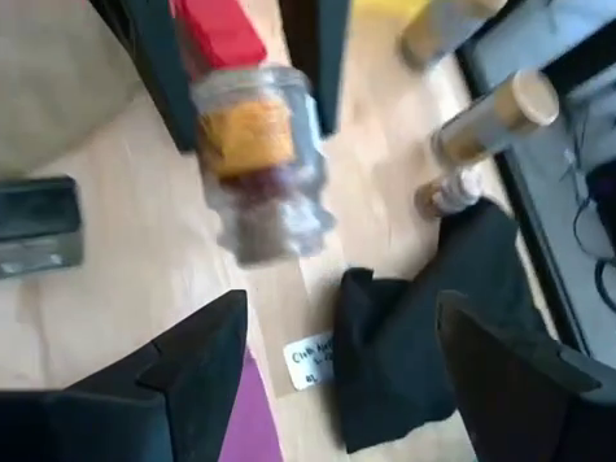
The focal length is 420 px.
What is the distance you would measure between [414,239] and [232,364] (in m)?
0.357

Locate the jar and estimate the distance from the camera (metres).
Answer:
[250,158], 0.121 metres

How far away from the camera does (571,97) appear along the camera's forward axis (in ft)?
8.276

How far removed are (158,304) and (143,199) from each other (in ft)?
0.260

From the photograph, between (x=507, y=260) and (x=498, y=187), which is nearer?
(x=507, y=260)

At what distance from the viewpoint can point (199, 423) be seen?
70mm

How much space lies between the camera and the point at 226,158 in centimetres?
12.2

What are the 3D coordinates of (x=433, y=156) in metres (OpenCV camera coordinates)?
(0.141, -0.084, 0.476)

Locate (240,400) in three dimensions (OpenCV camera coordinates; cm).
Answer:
(-4.4, 11.1, 27.4)

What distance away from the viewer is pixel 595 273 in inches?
81.34

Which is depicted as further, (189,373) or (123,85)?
(123,85)

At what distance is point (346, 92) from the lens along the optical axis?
17.45 inches

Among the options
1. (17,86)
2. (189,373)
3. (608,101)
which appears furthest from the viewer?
(608,101)

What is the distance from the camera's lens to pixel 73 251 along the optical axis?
0.804 feet

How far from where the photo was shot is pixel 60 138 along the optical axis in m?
0.287

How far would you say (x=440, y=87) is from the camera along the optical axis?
520mm

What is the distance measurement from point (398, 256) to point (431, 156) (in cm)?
13.7

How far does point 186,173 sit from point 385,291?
191 millimetres
